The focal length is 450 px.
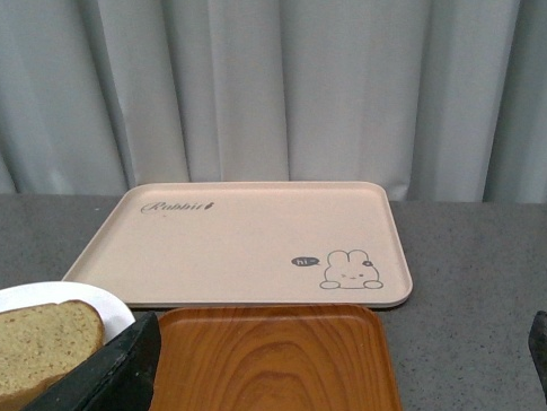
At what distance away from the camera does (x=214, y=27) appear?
0.547 m

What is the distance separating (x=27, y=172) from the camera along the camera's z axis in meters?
0.707

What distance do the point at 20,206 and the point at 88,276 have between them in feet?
0.787

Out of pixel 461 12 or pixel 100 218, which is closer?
pixel 461 12

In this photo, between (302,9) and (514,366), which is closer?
(514,366)

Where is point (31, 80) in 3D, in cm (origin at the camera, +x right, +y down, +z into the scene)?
(-32.2, -16.5, 61.9)

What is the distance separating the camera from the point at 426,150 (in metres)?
0.636

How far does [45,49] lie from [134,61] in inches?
4.74

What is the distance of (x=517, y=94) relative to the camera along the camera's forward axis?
59.6 cm

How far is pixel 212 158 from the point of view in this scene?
668 millimetres

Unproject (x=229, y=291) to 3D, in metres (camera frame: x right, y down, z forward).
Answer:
(-0.047, 0.093, 0.487)

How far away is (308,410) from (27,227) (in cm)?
47.6

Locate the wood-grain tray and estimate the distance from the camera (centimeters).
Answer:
(264, 396), 36.3 centimeters

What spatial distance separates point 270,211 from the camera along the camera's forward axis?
0.627 m

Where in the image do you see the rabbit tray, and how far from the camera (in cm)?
(244, 241), 56.9 cm

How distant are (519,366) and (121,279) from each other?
16.42 inches

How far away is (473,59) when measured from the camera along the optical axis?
1.829 feet

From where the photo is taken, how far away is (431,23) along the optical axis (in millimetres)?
555

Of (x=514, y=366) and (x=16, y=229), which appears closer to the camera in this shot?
(x=514, y=366)

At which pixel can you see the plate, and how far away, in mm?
[40,294], 450 mm
